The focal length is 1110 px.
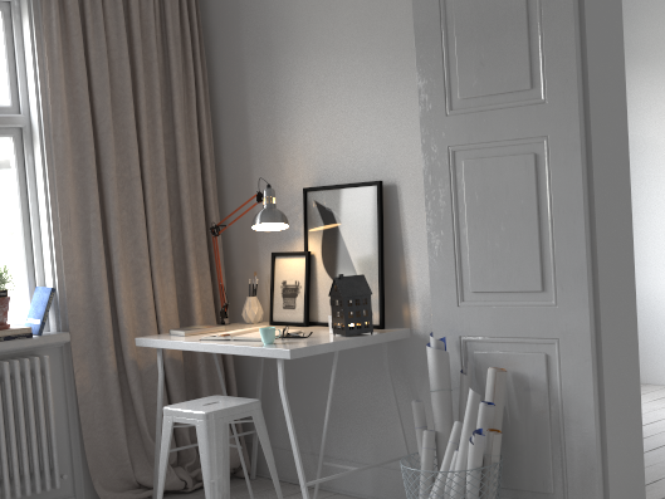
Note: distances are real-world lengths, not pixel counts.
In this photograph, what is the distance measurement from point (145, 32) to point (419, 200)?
1655 mm

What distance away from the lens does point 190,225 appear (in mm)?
5304

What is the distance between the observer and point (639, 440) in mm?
4063

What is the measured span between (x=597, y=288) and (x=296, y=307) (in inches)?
60.2

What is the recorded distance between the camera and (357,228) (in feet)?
15.5

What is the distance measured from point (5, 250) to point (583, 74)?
8.71 feet

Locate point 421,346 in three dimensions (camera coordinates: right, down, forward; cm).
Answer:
(37, 40, 458)

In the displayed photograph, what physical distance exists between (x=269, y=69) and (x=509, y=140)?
1.53 meters

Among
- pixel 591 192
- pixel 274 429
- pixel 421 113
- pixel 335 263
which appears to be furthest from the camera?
pixel 274 429

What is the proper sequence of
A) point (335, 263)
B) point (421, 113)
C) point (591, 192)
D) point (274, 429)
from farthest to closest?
point (274, 429)
point (335, 263)
point (421, 113)
point (591, 192)

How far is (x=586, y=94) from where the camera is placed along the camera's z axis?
3897mm

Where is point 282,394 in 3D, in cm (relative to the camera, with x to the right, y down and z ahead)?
(-19, 56, 426)

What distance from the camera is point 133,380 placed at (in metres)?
5.06

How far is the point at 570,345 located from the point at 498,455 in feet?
1.53

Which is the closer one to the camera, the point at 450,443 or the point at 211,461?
the point at 450,443

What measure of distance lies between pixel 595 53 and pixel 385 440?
73.6 inches

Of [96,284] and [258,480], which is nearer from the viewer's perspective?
[96,284]

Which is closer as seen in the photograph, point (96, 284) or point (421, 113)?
point (421, 113)

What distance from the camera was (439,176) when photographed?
424cm

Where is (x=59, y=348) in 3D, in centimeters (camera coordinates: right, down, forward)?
(-124, 45, 503)

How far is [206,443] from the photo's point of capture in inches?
171

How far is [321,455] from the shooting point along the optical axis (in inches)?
180

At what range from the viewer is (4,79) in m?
5.02
